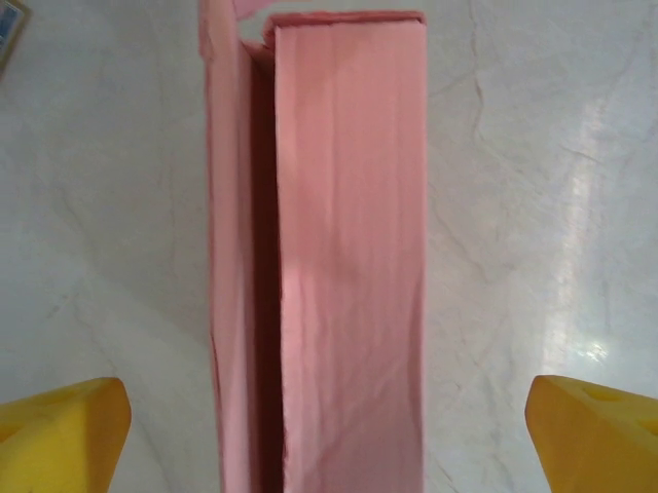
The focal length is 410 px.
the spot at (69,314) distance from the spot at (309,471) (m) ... 0.180
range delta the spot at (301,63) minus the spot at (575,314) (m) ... -0.099
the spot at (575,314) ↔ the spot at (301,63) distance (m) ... 0.183
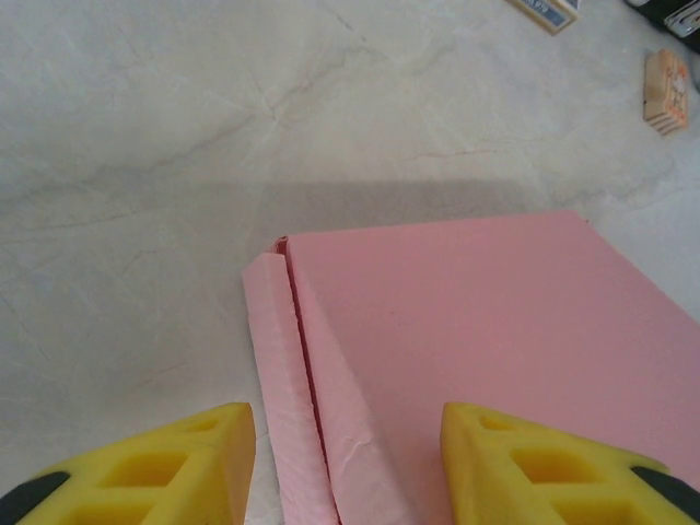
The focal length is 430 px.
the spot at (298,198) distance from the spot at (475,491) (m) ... 0.134
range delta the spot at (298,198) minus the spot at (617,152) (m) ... -0.114
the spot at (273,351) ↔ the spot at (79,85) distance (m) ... 0.118
